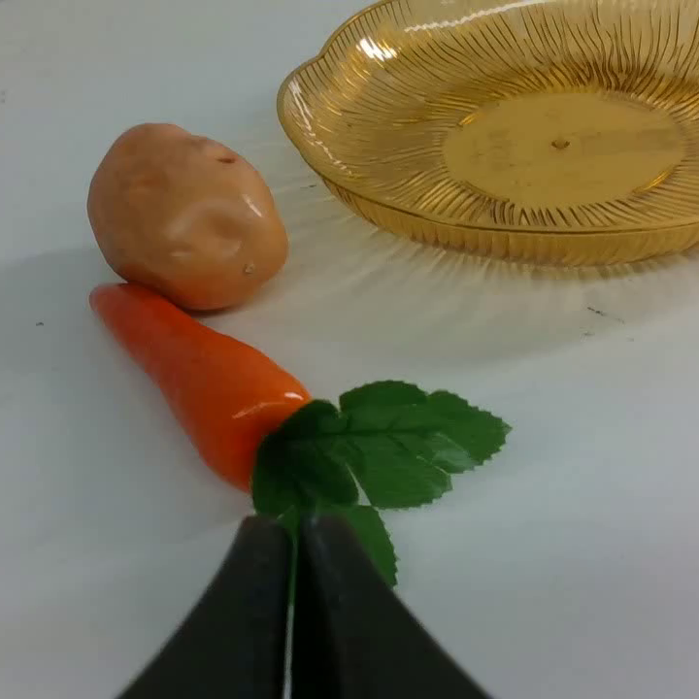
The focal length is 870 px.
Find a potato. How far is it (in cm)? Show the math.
Location: (187, 215)
Endpoints: (95, 173), (283, 265)
Apparent span = sqrt((283 - 95)**2 + (265 - 173)**2) = 209 px
True span ~ 8.2 cm
Depth = focal length * true span / apparent span = 870 * 8.2 / 209 = 34.1 cm
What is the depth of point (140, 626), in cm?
25.5
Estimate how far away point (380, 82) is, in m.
0.435
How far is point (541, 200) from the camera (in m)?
0.378
